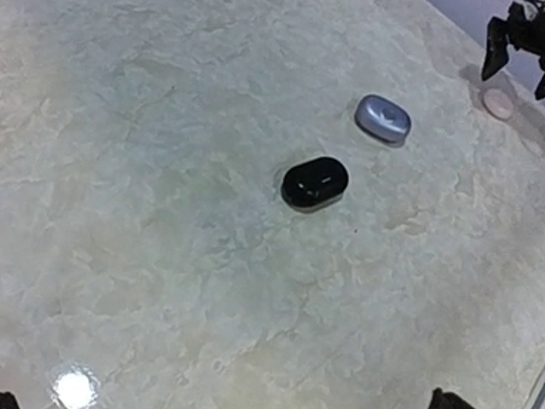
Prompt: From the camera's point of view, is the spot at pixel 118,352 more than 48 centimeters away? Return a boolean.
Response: False

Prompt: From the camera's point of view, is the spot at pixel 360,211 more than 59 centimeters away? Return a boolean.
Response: False

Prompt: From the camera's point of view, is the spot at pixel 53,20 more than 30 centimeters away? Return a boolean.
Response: True

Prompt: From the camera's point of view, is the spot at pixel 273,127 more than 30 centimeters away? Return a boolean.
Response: True

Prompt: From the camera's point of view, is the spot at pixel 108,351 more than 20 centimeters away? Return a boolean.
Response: True

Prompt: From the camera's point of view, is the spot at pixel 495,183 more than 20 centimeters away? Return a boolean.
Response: True

